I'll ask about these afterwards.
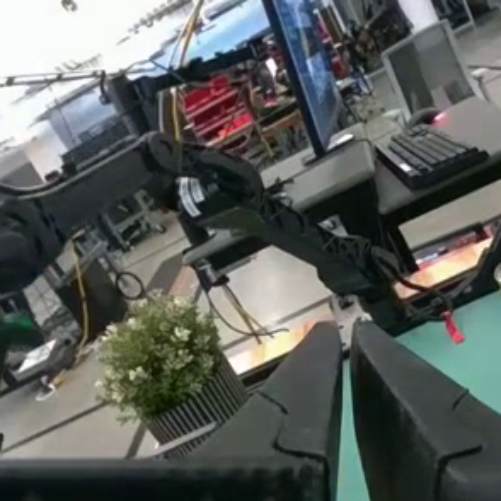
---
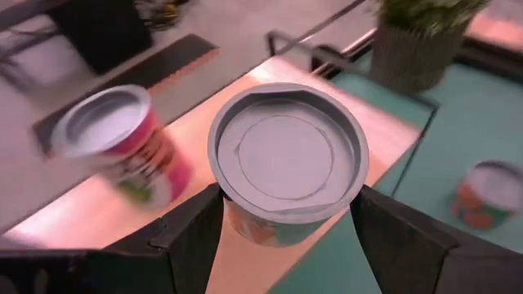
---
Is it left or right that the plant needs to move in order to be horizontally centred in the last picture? left
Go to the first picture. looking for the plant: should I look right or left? left
